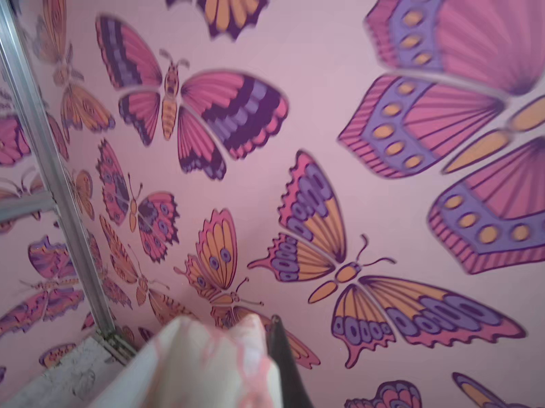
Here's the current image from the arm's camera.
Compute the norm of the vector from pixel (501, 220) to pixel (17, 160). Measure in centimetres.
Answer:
79.2
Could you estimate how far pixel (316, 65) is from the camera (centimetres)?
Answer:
19.6
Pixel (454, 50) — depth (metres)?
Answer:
0.154
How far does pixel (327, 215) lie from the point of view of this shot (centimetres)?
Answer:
23.6
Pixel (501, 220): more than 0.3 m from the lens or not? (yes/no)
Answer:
no
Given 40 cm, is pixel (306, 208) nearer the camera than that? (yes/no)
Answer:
yes
